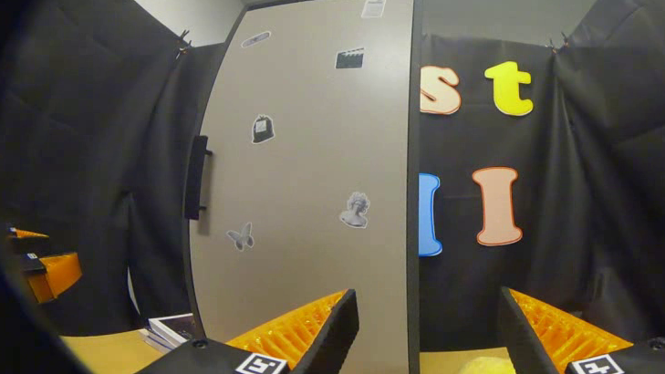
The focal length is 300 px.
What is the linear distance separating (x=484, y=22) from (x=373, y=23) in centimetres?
154.5

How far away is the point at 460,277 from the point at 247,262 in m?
0.874

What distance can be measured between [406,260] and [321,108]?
0.274 m

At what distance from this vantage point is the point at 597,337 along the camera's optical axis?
0.060 metres

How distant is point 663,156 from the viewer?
0.287 m

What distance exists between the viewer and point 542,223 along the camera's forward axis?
0.807 meters

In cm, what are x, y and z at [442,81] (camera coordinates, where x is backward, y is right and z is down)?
(-107.7, 44.0, -50.6)

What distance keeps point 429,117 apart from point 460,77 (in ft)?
0.810

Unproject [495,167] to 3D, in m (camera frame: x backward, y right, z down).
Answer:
(-0.977, 0.618, -0.083)

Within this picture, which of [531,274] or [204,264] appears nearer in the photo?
[204,264]

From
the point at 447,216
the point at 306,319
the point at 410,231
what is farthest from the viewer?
the point at 447,216

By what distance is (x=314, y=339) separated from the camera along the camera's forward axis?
0.103m

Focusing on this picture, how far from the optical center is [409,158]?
0.378 meters

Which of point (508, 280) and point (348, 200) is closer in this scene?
point (348, 200)

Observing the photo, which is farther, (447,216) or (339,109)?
(447,216)

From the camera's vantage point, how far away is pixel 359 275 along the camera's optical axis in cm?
37.2

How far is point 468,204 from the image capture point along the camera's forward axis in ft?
3.323

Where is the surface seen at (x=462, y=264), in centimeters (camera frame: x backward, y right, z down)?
(-99.4, 47.8, 34.6)

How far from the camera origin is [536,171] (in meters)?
0.895

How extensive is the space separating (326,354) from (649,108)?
76.7cm

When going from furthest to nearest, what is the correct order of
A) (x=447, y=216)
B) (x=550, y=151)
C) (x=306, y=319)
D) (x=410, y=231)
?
(x=447, y=216) → (x=550, y=151) → (x=410, y=231) → (x=306, y=319)

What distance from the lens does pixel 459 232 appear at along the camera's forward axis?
1.015m

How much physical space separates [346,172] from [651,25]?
792mm
